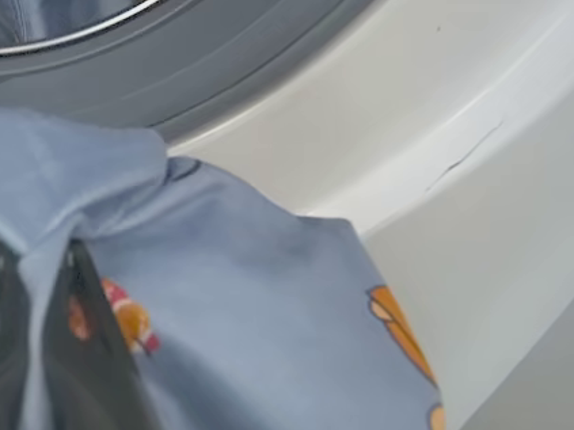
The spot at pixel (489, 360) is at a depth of 0.416 meters.
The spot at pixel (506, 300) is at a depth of 0.374 meters.
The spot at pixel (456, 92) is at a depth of 0.274 meters.
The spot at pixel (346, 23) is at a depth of 0.242 meters.
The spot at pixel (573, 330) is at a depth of 0.683 meters.
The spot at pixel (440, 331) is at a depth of 0.374 meters.
